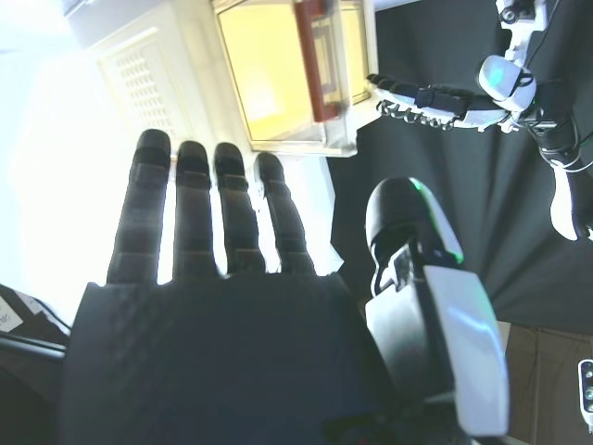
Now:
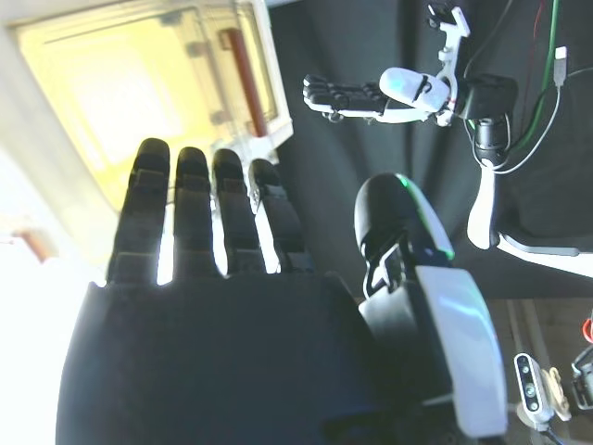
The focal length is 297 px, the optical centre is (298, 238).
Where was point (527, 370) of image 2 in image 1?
[591, 375]
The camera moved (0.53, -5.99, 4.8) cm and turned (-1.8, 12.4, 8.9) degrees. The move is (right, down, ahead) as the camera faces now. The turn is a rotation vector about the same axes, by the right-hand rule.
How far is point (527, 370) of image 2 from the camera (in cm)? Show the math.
Match in image 1: (591, 375)
Lens distortion: too large to triangulate
Estimated depth: about 34.3 cm
